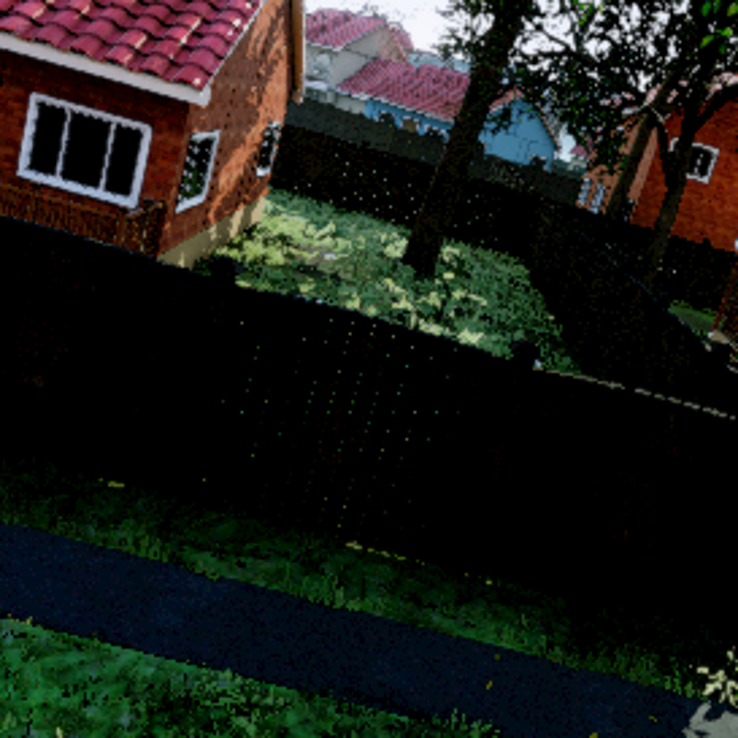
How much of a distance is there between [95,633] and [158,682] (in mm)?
671

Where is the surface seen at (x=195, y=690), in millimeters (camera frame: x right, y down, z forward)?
(-1266, 2383, 6802)

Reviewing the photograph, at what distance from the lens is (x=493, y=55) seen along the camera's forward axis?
20062 millimetres

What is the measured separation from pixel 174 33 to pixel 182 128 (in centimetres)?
154

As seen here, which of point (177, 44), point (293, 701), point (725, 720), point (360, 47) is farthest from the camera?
point (360, 47)

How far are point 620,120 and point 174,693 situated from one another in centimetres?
1561

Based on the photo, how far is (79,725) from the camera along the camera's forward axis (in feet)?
20.6

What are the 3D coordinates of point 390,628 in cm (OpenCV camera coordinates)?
(23, 235, 816)

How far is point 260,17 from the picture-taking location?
56.8 feet

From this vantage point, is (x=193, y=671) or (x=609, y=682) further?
(x=609, y=682)

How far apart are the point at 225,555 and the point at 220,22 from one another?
9.86 meters

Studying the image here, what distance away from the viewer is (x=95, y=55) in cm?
1344

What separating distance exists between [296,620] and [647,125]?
2860 centimetres

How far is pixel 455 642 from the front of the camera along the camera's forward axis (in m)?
8.20

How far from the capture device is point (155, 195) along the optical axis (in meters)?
14.6

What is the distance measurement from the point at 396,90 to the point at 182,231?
156 feet

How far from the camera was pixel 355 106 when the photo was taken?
68.0 m

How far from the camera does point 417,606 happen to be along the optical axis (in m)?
8.58

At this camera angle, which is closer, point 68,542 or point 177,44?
point 68,542

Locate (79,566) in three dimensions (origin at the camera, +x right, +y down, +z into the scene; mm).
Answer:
(-2488, 1684, 7911)

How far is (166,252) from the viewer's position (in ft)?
50.8

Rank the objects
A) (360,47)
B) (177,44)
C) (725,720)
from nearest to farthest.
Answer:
1. (725,720)
2. (177,44)
3. (360,47)

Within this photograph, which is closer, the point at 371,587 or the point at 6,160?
the point at 371,587
